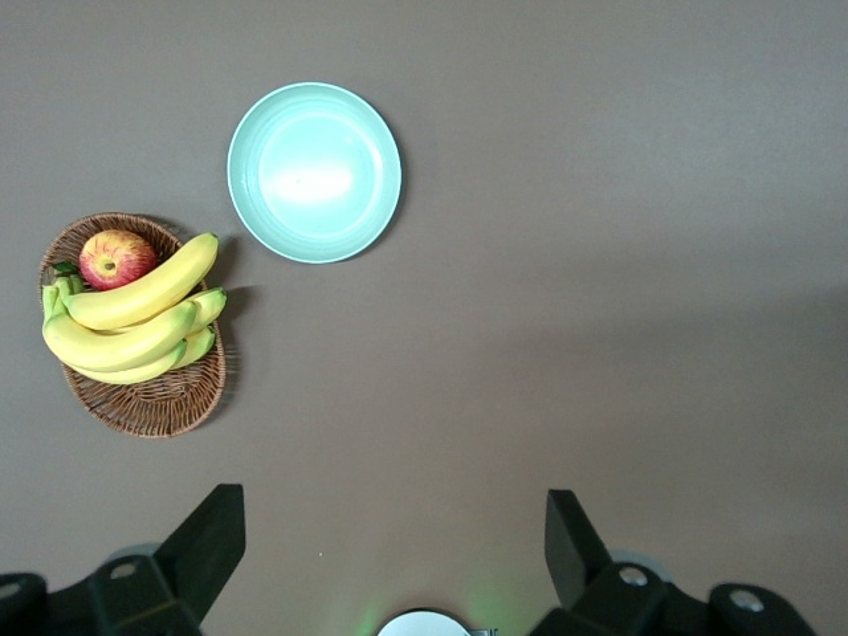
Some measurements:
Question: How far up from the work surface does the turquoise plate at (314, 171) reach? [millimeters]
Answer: It stands 20 mm high.

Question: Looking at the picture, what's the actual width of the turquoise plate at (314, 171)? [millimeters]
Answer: roughly 197 mm

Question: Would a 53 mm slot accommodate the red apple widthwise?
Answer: Nope

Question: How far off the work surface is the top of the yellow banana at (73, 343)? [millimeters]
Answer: Its top is 108 mm up.

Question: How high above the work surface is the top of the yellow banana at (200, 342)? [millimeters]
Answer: It reaches 60 mm.

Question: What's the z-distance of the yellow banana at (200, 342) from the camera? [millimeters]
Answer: Looks like 595 mm.

